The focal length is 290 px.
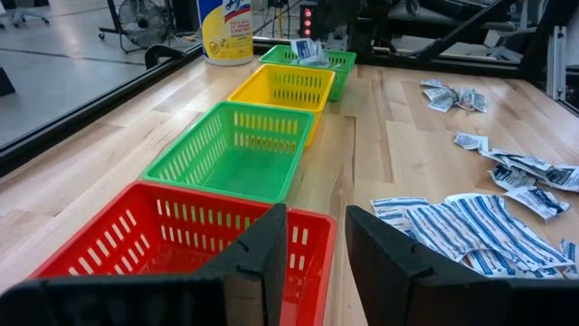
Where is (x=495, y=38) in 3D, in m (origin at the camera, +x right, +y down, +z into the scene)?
(0.507, -0.318, 0.722)

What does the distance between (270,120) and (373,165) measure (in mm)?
140

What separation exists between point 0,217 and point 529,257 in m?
0.491

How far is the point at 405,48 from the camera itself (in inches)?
29.76

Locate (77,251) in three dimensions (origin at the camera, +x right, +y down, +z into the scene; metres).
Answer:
(-0.141, 0.056, 0.190)

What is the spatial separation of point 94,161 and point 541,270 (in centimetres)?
47.3

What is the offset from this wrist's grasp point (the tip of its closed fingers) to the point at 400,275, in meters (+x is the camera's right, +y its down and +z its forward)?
(0.014, 0.005, -0.044)

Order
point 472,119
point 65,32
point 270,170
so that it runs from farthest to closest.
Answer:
point 65,32 > point 472,119 > point 270,170

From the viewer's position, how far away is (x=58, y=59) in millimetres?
2637

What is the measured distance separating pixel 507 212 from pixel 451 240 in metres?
0.074

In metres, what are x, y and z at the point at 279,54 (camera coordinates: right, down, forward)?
(-0.025, -0.216, 0.566)

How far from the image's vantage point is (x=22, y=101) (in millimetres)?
1972

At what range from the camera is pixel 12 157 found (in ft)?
1.132

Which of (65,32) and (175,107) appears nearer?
(175,107)

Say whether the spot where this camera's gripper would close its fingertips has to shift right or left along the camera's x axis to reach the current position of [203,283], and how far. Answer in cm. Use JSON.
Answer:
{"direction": "left", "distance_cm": 2.1}

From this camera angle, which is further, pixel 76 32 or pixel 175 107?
pixel 76 32

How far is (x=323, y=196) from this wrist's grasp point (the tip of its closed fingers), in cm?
21.4

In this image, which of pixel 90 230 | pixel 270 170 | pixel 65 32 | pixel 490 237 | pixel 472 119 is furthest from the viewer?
pixel 65 32

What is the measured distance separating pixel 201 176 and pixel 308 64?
1.007 ft

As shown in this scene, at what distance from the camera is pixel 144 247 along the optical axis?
243 mm

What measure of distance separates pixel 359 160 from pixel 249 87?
0.184 m

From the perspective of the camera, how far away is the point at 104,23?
3457mm

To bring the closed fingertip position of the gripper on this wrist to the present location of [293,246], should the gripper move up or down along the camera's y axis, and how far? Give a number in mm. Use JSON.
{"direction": "down", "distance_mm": 43}

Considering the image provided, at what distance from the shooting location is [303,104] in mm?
479

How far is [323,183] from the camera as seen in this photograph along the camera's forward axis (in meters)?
0.340

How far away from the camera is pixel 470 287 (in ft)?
0.145
